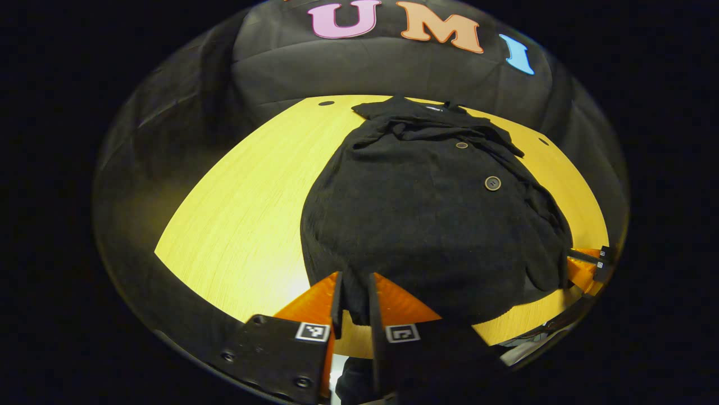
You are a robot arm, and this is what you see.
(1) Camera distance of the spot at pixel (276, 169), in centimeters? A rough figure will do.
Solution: 24 centimeters.
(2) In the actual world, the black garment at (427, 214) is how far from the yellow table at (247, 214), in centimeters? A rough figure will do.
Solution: 20 centimeters.
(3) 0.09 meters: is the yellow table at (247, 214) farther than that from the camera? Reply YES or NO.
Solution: YES.
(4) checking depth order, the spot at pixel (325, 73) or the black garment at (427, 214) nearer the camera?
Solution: The black garment at (427, 214).
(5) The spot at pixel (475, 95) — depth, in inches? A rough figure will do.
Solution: 18 inches.
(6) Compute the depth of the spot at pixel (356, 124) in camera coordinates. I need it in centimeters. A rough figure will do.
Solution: 34 centimeters.
